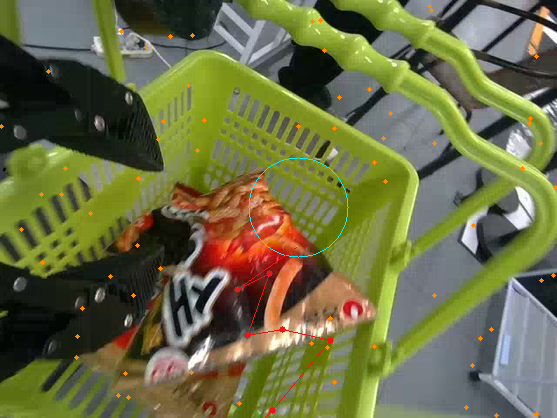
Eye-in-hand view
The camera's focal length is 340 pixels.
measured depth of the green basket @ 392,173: 0.368 m
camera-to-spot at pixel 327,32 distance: 0.131 m
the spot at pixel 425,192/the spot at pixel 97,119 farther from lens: the spot at pixel 425,192
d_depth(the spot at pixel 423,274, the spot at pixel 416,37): 1.405 m
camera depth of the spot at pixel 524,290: 1.761 m
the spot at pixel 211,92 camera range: 0.390 m
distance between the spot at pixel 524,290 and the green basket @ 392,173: 1.858 m
